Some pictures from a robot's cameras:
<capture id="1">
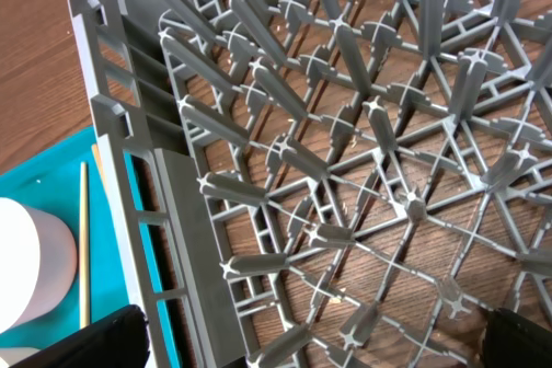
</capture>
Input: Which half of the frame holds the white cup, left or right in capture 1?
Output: left
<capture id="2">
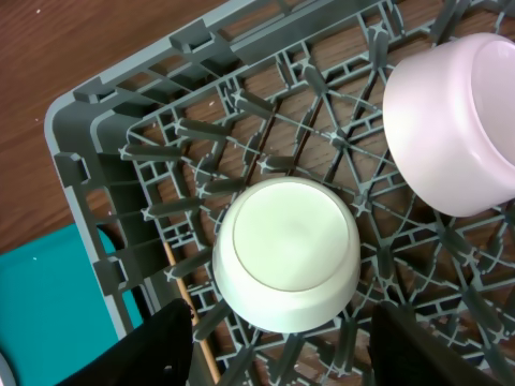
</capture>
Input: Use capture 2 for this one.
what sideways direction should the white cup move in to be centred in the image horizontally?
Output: left
